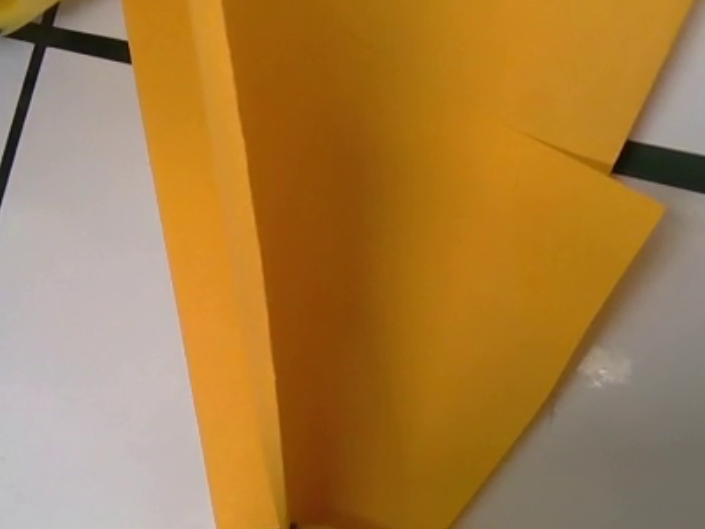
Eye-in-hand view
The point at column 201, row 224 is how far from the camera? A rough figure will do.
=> roughly 4 inches
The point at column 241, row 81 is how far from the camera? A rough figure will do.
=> roughly 4 inches
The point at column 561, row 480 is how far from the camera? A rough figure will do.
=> roughly 3 inches
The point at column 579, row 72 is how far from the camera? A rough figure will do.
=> roughly 3 inches
